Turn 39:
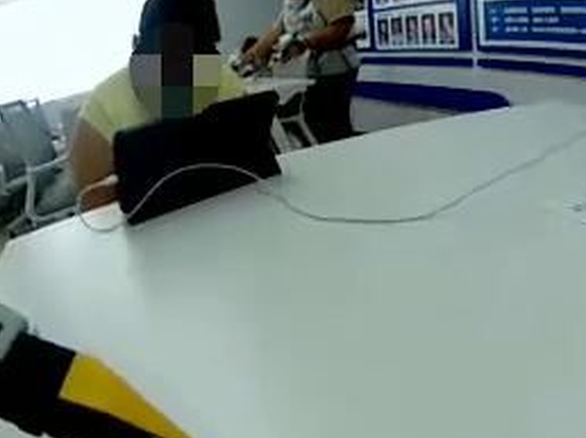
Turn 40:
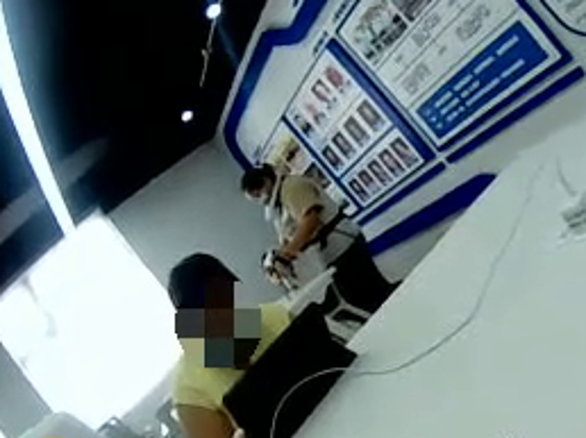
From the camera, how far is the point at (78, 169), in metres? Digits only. 4.41
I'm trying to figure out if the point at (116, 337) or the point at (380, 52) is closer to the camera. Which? point at (380, 52)
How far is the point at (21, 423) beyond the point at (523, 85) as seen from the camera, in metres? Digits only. 1.68
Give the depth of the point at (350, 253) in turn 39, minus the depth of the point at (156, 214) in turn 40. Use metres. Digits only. -4.62
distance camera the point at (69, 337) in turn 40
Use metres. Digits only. 4.36
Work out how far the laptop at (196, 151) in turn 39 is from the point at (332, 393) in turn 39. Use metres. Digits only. 0.43
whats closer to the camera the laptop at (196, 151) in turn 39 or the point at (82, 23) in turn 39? laptop at (196, 151) in turn 39
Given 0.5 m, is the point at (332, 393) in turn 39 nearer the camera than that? yes
